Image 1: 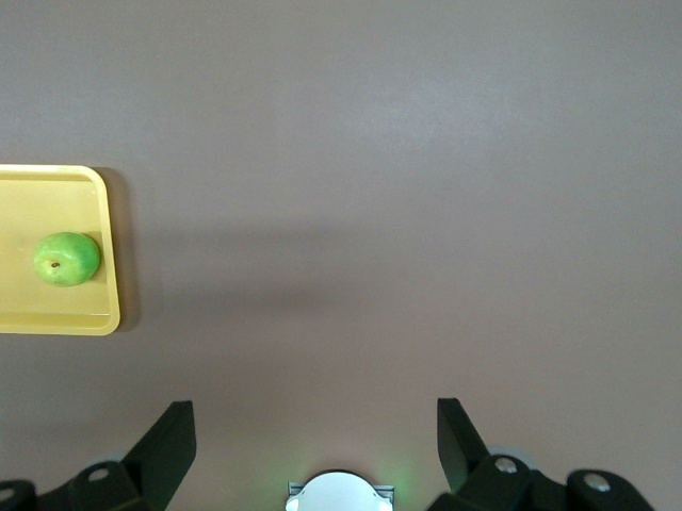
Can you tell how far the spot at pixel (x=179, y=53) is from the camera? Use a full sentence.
The z-distance from the camera to the spot at pixel (x=179, y=53) is 0.58 meters.
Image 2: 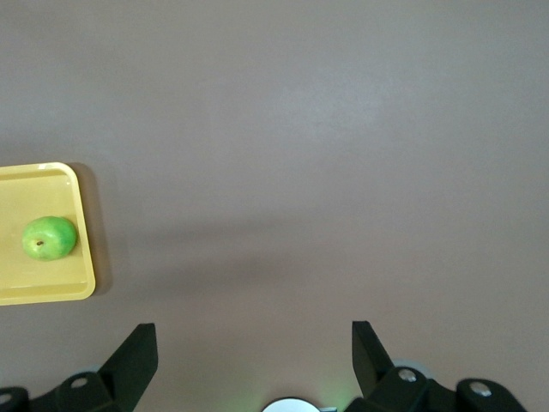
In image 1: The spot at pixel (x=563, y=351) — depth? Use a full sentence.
The distance from the camera to the spot at pixel (x=563, y=351) comes out to 0.65 meters.
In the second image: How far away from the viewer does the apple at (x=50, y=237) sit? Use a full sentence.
The distance from the camera to the apple at (x=50, y=237) is 0.58 meters.
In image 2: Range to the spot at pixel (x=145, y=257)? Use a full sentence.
The range from the camera to the spot at pixel (x=145, y=257) is 0.65 meters.
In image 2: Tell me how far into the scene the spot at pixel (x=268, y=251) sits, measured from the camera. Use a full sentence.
Relative to the camera, the spot at pixel (x=268, y=251) sits at a depth of 0.63 meters.
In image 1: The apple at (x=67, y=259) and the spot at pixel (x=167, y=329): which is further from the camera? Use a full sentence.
Given the apple at (x=67, y=259) and the spot at pixel (x=167, y=329), the farther one from the lens is the spot at pixel (x=167, y=329).
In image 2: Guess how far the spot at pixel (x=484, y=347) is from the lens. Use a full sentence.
Along the camera's viewing axis, the spot at pixel (x=484, y=347) is 0.64 meters out.
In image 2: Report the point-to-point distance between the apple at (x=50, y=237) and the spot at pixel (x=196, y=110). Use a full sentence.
The distance from the apple at (x=50, y=237) to the spot at pixel (x=196, y=110) is 0.34 meters.
